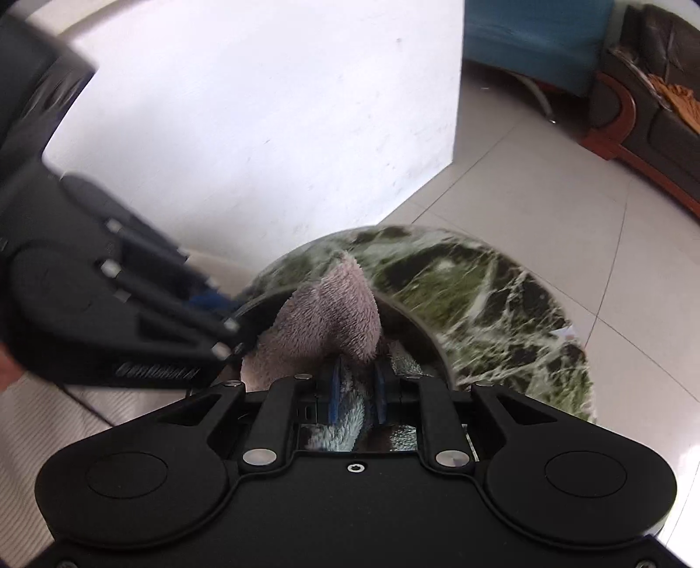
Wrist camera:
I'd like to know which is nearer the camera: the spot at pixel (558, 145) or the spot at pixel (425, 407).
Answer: The spot at pixel (425, 407)
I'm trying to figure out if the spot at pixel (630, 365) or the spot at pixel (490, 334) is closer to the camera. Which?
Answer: The spot at pixel (490, 334)
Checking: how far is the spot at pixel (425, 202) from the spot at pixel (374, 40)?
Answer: 573 mm
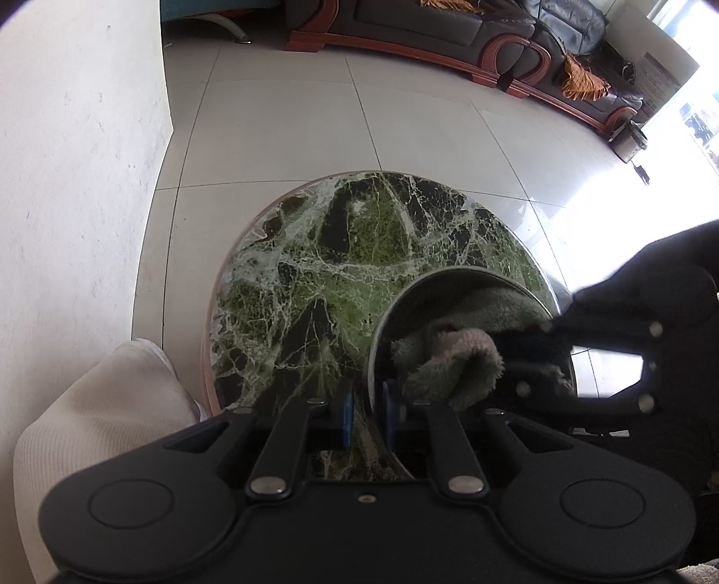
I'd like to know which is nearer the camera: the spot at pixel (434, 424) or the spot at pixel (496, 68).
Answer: The spot at pixel (434, 424)
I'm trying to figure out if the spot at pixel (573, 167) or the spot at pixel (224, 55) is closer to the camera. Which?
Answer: The spot at pixel (224, 55)
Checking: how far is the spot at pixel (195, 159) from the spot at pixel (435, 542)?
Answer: 1099 mm
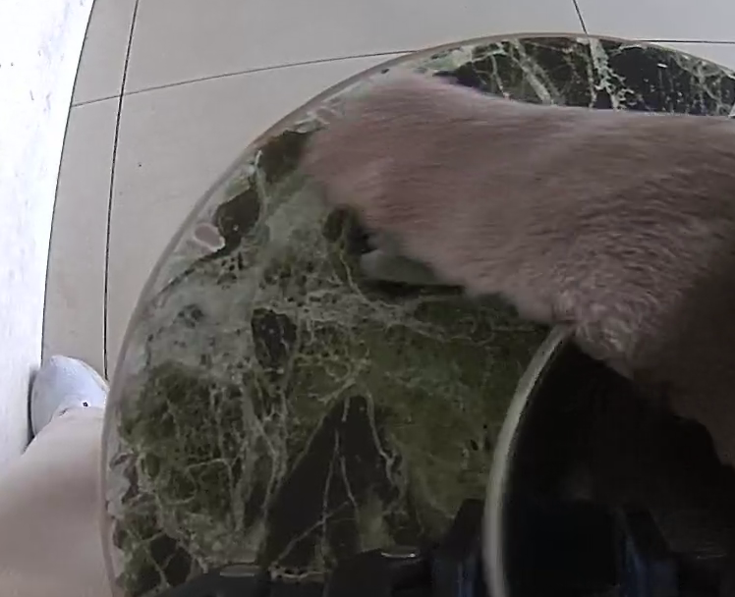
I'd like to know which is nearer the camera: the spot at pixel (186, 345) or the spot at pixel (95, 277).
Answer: The spot at pixel (186, 345)
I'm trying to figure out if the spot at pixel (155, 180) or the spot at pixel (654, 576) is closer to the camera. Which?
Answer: The spot at pixel (654, 576)
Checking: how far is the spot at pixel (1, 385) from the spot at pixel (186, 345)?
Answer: 565 mm
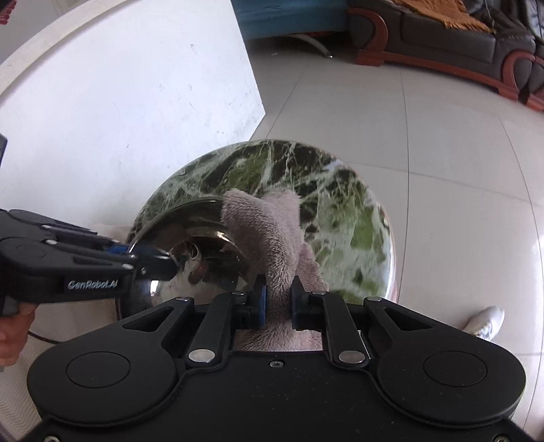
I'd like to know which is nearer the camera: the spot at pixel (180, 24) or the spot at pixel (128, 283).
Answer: The spot at pixel (128, 283)
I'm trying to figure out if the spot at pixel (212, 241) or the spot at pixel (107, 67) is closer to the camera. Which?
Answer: The spot at pixel (212, 241)
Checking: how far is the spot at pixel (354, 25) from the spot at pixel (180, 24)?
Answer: 1180 mm
